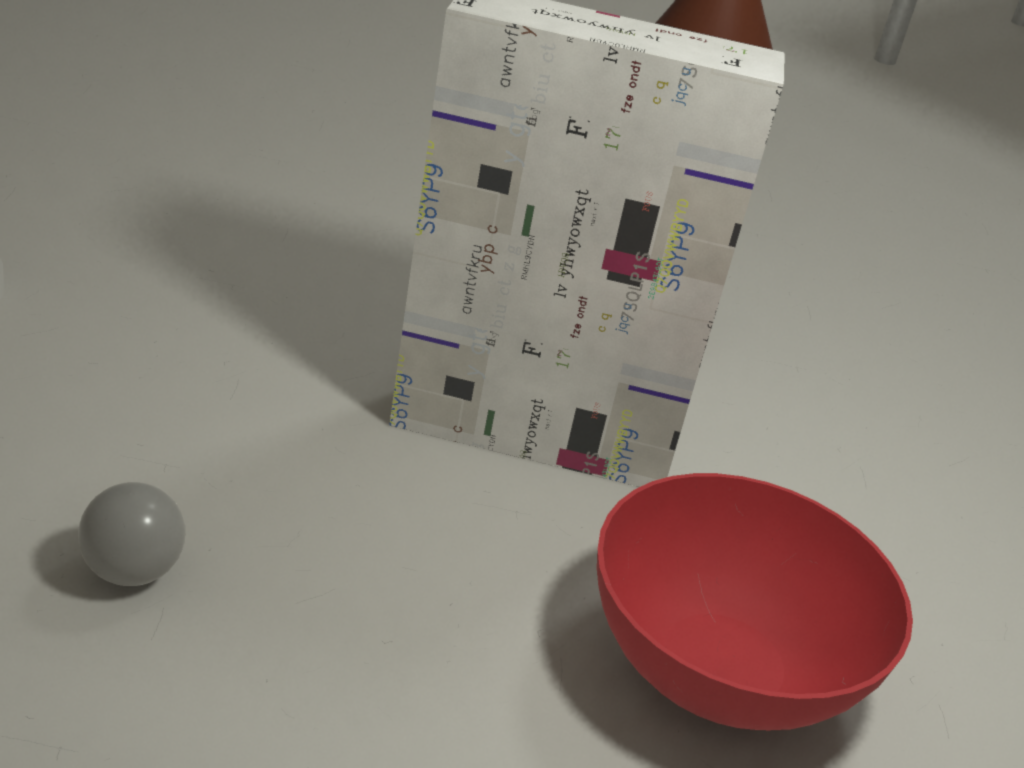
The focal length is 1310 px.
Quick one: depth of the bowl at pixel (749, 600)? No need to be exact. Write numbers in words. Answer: Seven hundred eighty-six millimetres
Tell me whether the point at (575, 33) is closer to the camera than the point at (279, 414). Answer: Yes
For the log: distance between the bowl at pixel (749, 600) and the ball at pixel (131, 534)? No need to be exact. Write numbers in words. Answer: Three hundred fifty-nine millimetres
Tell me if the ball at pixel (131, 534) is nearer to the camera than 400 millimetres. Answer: No
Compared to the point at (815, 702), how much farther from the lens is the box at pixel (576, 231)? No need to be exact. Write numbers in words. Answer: One hundred thirty-one millimetres
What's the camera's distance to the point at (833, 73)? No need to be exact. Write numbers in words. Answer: One thousand six hundred twelve millimetres
